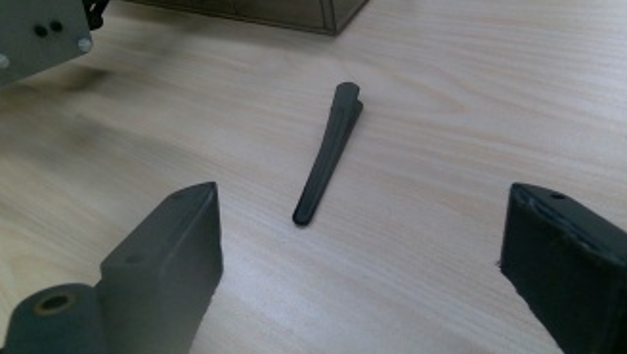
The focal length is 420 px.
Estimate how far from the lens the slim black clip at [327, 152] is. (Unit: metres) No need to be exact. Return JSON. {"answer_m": 0.20}
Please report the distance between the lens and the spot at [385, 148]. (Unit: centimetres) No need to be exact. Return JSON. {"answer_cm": 20}
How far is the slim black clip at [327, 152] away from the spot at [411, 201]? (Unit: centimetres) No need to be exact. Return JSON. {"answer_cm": 5}
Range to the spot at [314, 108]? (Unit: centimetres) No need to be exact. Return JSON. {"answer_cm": 22}
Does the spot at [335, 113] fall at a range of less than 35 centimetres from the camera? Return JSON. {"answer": true}
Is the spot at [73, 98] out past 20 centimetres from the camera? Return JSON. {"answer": true}
